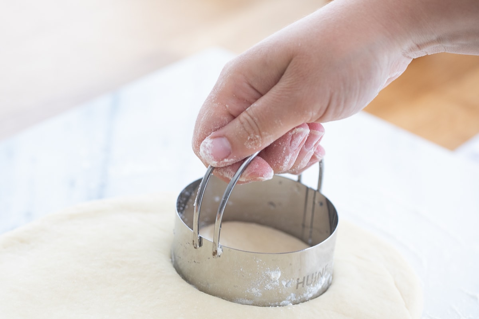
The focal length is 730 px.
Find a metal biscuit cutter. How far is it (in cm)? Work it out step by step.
Position in the image: (256, 266)
Edges: (174, 230), (333, 249)
Apparent span = sqrt((333 - 174)^2 + (249 - 230)^2) = 160 px
Real span: about 8.0 cm
Distance = focal length * real span / apparent span = 730 * 8.0 / 160 = 36.5 cm
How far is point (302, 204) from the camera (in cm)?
41.5
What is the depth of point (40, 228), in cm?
40.4
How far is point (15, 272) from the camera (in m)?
0.368
